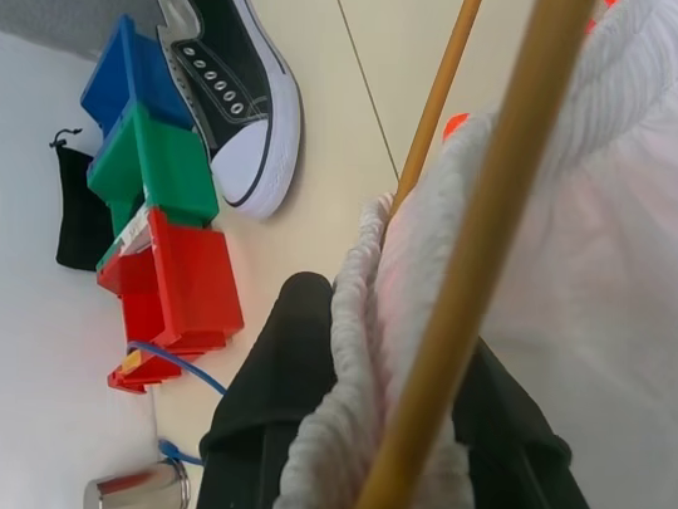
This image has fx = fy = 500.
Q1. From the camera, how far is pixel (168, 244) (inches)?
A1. 16.8 inches

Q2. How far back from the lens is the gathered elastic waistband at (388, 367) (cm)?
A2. 8.0 centimeters

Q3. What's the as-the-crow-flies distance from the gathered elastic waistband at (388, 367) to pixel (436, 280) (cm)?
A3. 1.6 centimeters

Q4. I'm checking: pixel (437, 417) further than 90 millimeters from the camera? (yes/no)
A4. no

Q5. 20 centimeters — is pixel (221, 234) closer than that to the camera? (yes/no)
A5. no

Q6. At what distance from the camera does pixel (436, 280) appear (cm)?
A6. 8.4 centimeters

